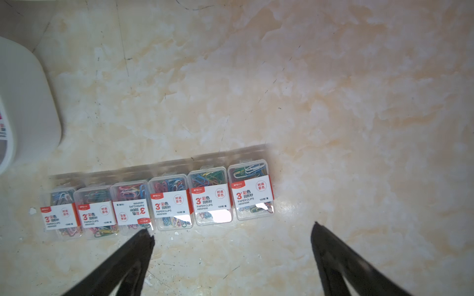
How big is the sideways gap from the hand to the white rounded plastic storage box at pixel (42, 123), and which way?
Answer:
left: 23.8 centimetres
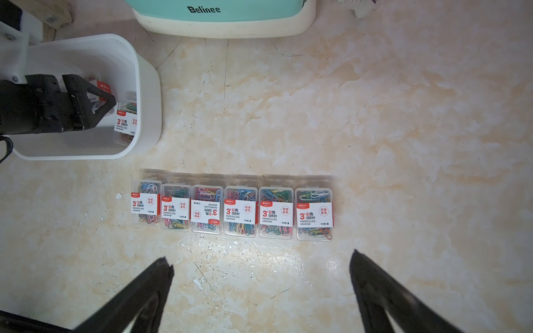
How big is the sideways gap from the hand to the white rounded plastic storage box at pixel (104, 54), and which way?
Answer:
left: 25.2 centimetres
